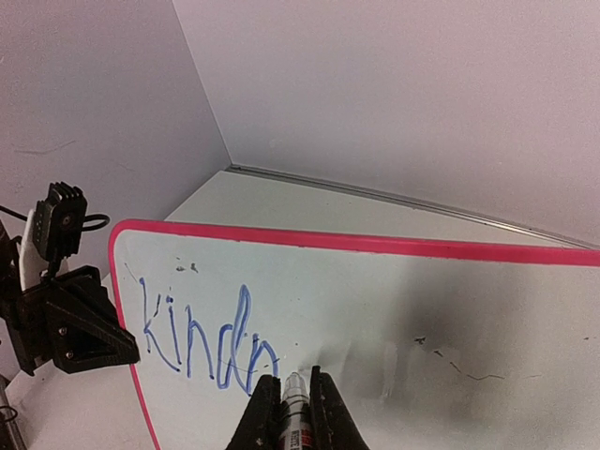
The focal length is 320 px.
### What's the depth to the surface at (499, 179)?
around 430 millimeters

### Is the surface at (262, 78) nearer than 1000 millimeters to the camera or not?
yes

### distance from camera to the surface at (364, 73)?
around 456 millimeters

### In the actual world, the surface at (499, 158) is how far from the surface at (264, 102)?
around 450 millimeters

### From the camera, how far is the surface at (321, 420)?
around 65 millimeters

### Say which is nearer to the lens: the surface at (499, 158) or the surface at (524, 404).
the surface at (524, 404)

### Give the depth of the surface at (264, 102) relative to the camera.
around 624 millimeters

